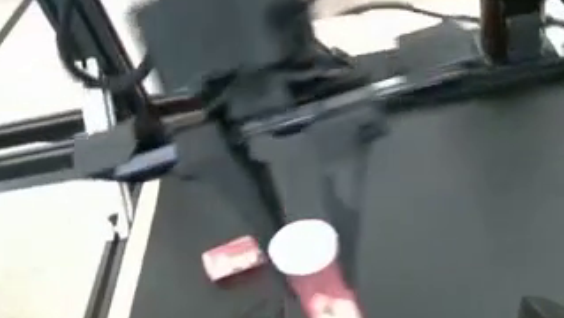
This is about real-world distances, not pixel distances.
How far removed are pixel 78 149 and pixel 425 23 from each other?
1.438ft

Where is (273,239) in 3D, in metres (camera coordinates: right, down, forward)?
(-0.003, 0.037, 0.263)

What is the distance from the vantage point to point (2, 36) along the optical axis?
3.104 metres

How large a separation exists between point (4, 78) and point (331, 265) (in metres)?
2.834

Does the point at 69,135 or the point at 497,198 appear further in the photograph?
the point at 69,135

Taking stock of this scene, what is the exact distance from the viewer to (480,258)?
38.2 centimetres

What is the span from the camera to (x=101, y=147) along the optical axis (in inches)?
10.44

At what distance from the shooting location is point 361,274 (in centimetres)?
39.8

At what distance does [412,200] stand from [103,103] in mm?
274

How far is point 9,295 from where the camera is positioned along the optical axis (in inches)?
68.49

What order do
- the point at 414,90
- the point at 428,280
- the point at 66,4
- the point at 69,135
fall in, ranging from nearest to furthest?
the point at 428,280
the point at 66,4
the point at 414,90
the point at 69,135

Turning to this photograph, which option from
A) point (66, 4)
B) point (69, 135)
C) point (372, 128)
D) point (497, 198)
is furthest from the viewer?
point (69, 135)

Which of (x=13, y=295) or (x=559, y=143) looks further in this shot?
(x=13, y=295)

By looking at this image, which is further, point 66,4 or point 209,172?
point 66,4

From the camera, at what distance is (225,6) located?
20.8cm

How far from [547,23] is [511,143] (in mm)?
134

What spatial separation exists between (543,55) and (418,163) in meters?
0.159

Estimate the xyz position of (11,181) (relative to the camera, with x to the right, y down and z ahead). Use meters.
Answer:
(-0.267, 0.024, 0.602)

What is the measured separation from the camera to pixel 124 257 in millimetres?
476

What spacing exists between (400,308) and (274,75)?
0.199 meters

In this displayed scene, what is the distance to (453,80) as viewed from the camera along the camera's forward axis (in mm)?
511

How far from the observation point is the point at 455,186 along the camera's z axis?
43.8 cm

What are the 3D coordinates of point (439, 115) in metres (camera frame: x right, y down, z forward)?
(0.141, -0.038, 0.504)
